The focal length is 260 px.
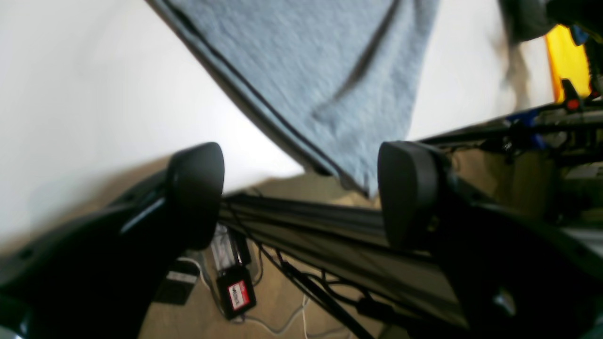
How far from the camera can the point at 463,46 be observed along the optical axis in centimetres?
28.6

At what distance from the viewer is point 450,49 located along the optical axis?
270 millimetres

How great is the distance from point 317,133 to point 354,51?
2.94 inches

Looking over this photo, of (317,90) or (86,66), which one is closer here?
(86,66)

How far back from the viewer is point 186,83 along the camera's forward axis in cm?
11.6

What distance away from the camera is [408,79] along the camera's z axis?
222mm

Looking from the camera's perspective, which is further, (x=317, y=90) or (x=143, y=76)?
(x=317, y=90)

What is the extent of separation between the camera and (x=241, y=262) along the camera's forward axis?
0.79 metres

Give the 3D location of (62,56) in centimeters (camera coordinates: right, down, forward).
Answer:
(-8.7, -4.2, 9.0)

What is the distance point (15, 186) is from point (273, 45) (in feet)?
0.41

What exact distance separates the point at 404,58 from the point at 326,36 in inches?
3.43

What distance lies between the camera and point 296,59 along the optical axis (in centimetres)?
15.6

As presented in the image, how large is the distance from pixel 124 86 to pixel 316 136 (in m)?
0.10

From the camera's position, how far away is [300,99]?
0.15 m

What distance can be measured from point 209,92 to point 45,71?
5.7 centimetres

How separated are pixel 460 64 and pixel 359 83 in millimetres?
175

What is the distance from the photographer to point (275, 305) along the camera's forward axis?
34.46 inches

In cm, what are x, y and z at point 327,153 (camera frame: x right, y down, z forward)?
(1.3, -1.2, 16.3)

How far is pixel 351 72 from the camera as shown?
184 mm

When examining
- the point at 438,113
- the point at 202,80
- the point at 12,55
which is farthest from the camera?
the point at 438,113

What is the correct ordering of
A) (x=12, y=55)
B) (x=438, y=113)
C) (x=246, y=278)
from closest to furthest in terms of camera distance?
1. (x=12, y=55)
2. (x=438, y=113)
3. (x=246, y=278)

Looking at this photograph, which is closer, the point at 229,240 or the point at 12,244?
the point at 12,244

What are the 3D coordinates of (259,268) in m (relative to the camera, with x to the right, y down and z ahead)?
(-0.156, 0.317, 0.844)
